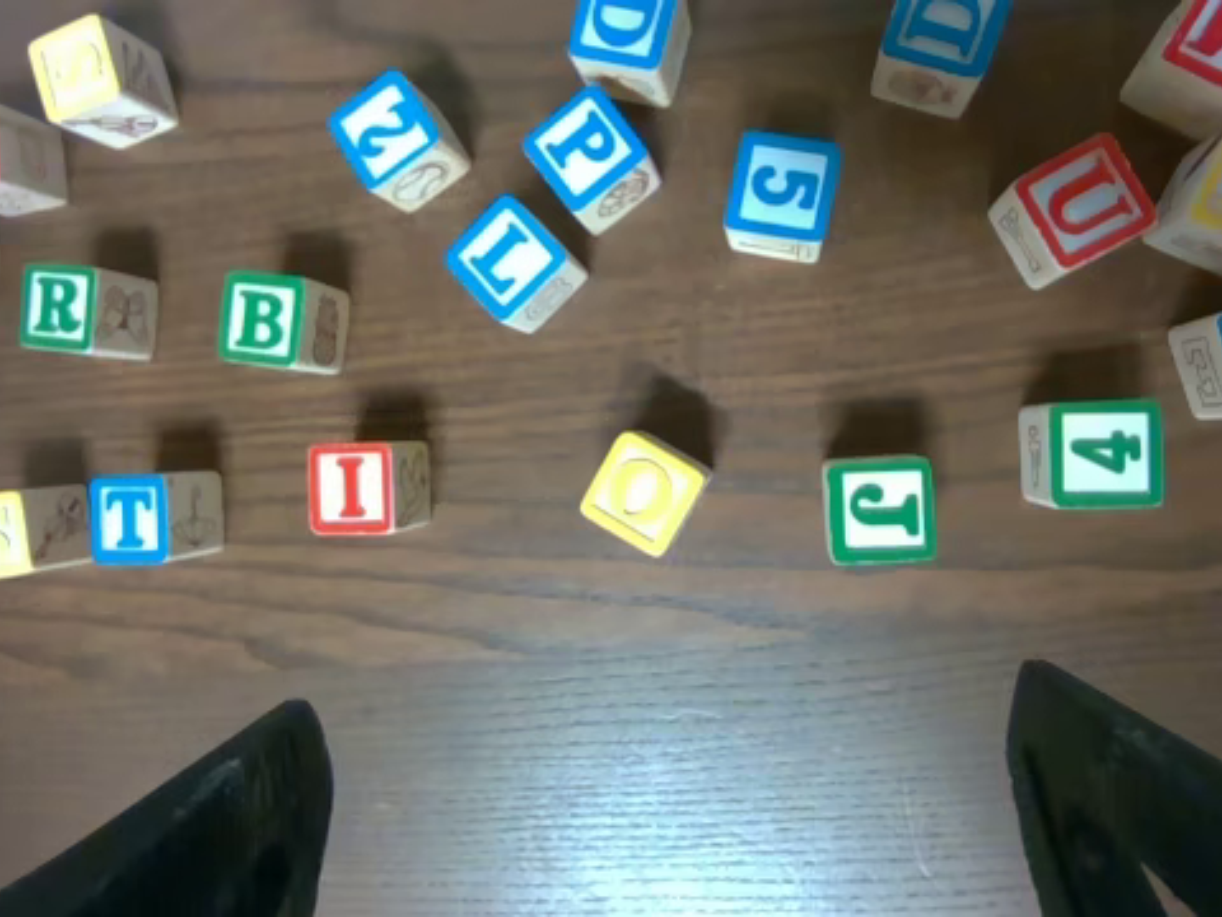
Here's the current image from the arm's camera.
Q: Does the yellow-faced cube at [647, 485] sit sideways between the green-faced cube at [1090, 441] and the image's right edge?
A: no
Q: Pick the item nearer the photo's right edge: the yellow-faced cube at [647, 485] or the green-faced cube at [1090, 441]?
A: the green-faced cube
